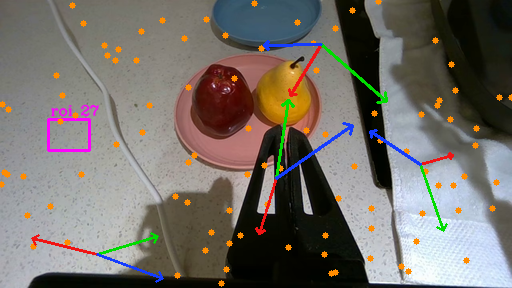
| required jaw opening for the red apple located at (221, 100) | 7 cm |
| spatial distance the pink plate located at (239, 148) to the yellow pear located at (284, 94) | 9 cm |
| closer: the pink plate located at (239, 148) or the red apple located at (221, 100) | the red apple |
